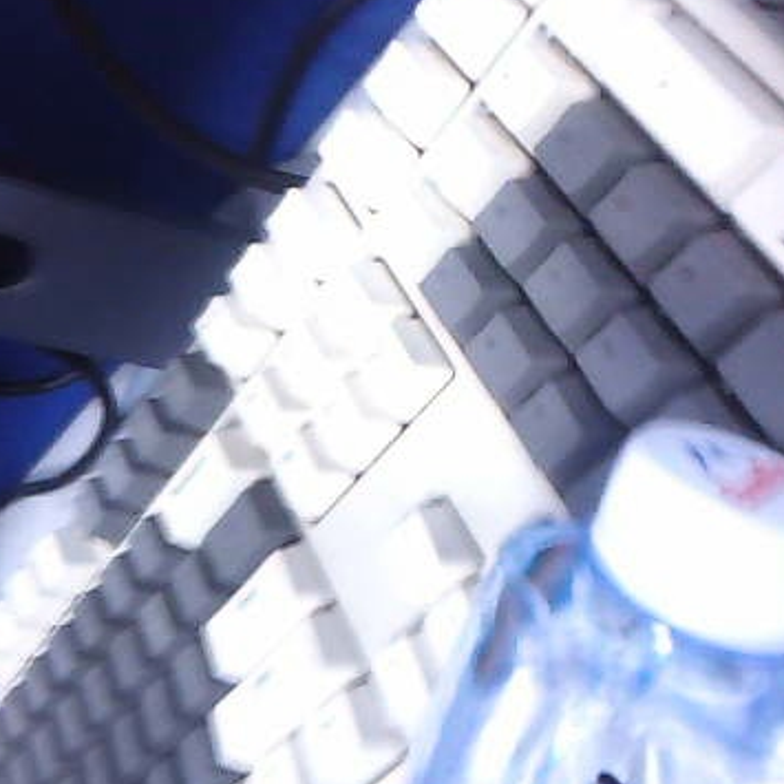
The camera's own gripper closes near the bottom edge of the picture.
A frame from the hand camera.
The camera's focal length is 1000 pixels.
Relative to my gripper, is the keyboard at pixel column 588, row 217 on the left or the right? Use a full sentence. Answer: Relative to my fingers, the keyboard at pixel column 588, row 217 is on my right.
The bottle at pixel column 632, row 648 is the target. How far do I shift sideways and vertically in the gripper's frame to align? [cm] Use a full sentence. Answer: The alignment correction needed for the bottle at pixel column 632, row 648 in the end effector's frame is 5.9 cm to the right and 3.2 cm down.
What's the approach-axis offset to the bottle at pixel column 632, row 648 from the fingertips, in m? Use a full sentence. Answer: Moving straight along its axis, the tool tip reaches the level of the bottle at pixel column 632, row 648 after 0.048 m.
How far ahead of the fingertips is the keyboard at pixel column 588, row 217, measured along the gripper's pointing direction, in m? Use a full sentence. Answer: In the pointing direction, the distance still to close between the jaws and the keyboard at pixel column 588, row 217 is 0.128 m.
